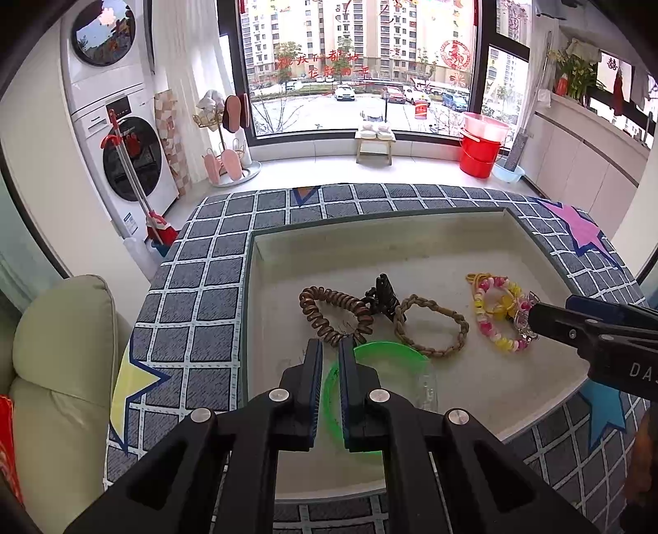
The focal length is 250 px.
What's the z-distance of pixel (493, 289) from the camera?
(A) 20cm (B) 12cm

A

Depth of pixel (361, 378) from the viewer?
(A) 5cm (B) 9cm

B

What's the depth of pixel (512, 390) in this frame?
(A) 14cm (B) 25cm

A

